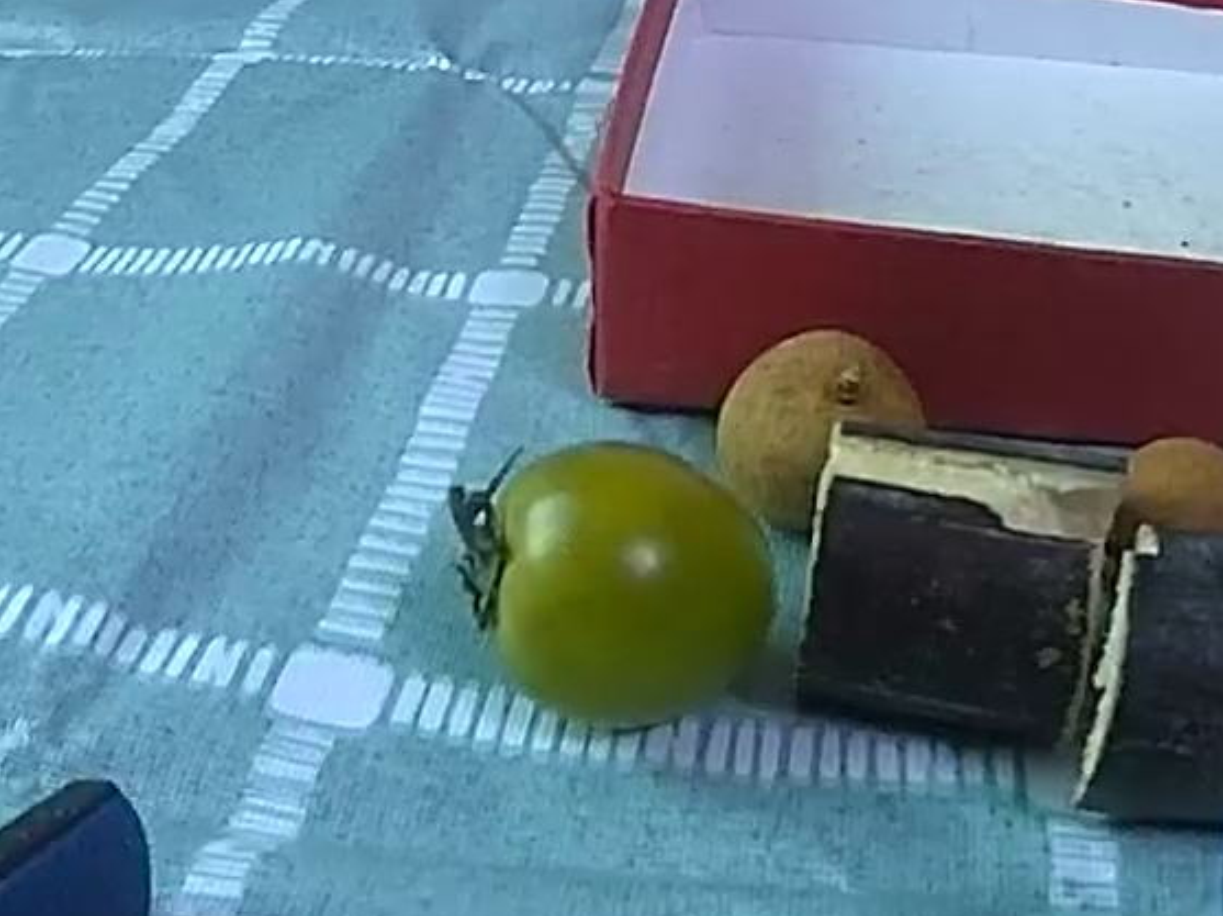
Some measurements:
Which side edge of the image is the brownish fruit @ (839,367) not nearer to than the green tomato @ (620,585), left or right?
left
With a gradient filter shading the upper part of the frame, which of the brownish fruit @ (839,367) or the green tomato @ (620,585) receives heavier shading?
the brownish fruit
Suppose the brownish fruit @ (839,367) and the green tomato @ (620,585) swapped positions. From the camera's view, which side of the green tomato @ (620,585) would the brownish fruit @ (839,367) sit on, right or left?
left
